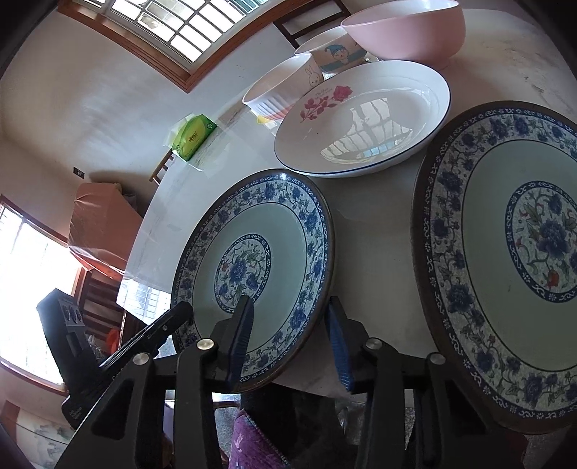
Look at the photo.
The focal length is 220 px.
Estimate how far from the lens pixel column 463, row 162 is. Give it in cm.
9.3 cm
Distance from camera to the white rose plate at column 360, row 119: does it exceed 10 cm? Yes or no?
yes
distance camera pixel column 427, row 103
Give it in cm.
13.2 cm
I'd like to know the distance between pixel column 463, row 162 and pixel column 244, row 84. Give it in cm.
125.9 cm
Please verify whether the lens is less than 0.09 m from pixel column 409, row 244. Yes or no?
no
